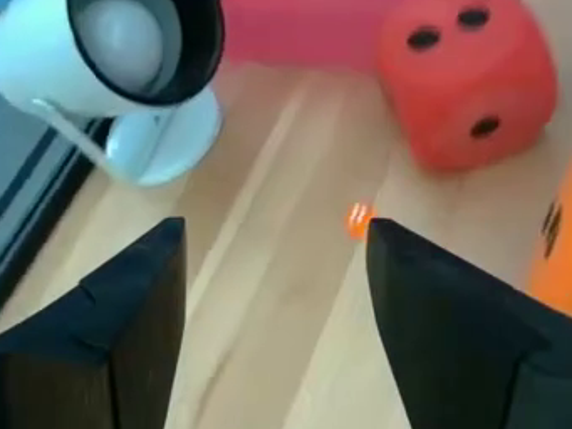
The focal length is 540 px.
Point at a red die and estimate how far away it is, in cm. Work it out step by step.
Location: (468, 69)
Edges: (391, 104), (546, 40)
Span in pixels = √((546 - 391)² + (104 - 40)²) = 168 px
Real span ≈ 8.7 cm
Distance = focal length · real span / span in pixels = 540 · 8.7 / 168 = 28.0 cm
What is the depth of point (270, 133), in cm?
41.5
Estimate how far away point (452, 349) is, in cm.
7.3
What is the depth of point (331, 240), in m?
0.344
